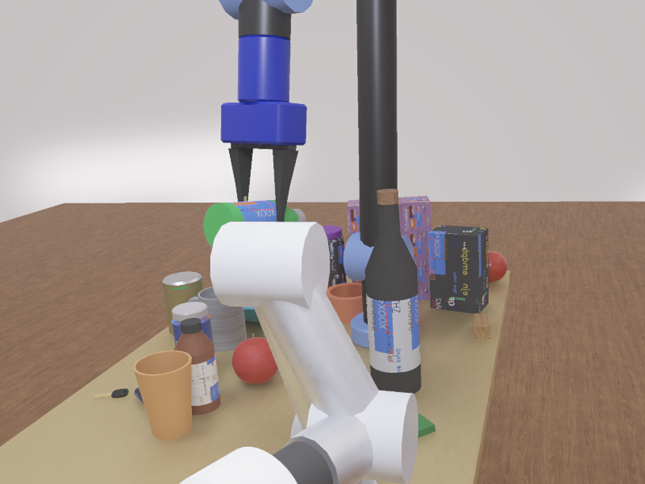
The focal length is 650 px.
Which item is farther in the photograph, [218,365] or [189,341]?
[218,365]

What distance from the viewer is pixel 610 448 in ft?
6.537

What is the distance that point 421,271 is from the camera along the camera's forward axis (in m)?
1.325

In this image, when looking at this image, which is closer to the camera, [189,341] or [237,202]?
[237,202]

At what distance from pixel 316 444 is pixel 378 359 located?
0.503m

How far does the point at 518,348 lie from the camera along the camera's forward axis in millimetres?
2713

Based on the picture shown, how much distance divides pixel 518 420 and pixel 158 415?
1.612m

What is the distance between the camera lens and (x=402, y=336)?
0.933 meters

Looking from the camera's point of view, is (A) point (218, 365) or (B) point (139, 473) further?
(A) point (218, 365)

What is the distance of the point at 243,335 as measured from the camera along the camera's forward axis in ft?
3.872

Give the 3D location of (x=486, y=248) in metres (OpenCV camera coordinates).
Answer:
(0.317, 0.013, 1.258)

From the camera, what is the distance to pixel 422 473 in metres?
0.774

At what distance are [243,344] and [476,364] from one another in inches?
14.72

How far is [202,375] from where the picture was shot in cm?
93.5

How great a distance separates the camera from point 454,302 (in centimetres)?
126.4

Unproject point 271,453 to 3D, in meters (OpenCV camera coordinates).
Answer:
(-0.066, 0.272, 0.837)

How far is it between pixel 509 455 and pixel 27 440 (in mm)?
1509
